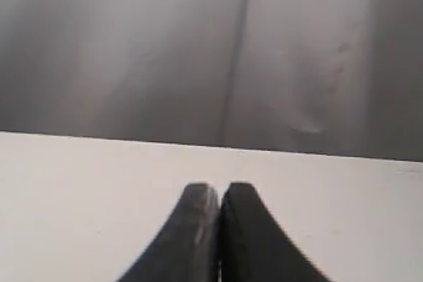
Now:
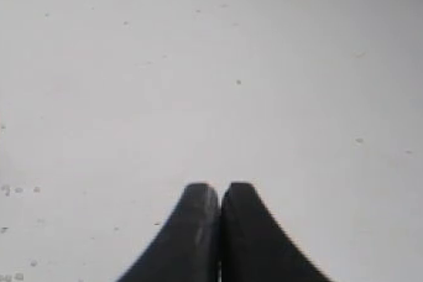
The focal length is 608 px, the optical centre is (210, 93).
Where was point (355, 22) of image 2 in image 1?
out of view
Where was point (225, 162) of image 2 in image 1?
out of view
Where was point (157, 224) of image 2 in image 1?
out of view
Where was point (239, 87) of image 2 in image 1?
out of view
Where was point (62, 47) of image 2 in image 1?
hidden
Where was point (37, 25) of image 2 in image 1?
[145, 237]
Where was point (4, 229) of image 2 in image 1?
out of view
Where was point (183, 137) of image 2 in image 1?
out of view
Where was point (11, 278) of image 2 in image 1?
out of view
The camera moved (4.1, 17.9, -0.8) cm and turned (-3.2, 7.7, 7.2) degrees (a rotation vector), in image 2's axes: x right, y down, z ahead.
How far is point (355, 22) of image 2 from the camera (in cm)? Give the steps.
Same point in image 1: out of view, so can't triangulate
Depth: about 58.8 cm
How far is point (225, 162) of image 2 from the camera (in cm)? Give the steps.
Same point in image 1: out of view, so can't triangulate
Depth: about 41.4 cm
